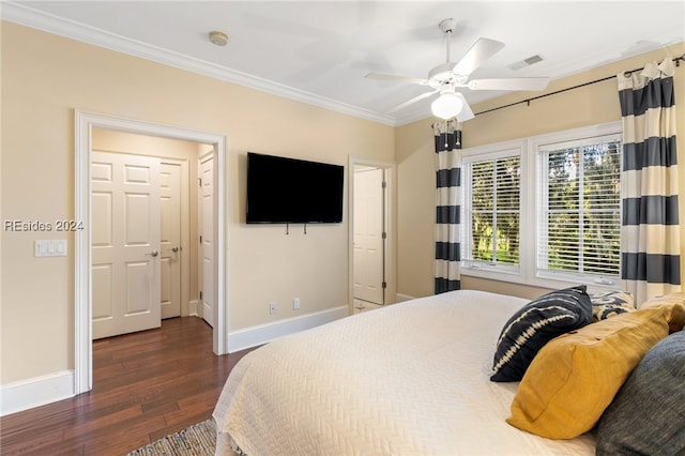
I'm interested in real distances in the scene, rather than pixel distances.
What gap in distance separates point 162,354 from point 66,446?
1.24 metres

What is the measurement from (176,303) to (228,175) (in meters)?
2.20

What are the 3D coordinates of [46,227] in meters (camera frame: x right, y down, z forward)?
(-2.14, 0.00, 2.29)

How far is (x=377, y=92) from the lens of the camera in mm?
3504

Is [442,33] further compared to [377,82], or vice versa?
[377,82]

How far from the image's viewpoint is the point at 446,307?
6.92 ft

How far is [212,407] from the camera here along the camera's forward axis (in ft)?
7.37

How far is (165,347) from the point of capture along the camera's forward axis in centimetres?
327

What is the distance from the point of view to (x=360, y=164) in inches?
166

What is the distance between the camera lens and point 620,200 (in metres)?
2.74

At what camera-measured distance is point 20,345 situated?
220 centimetres

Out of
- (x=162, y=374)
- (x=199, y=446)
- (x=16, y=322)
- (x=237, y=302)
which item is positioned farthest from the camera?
(x=237, y=302)

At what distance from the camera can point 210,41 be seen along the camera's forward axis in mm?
2523

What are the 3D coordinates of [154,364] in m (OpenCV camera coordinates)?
(-1.71, 1.24, 2.87)

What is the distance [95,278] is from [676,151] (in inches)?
216

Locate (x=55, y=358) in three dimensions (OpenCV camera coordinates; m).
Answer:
(-2.11, 0.95, 2.32)

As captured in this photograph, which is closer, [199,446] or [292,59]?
[199,446]

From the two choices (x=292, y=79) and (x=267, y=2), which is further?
(x=292, y=79)

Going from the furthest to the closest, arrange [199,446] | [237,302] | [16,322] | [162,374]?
[237,302]
[162,374]
[16,322]
[199,446]

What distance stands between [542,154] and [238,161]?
3.07m

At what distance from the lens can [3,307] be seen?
214 centimetres

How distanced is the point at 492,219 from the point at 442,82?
77.2 inches

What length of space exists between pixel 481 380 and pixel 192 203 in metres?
4.14
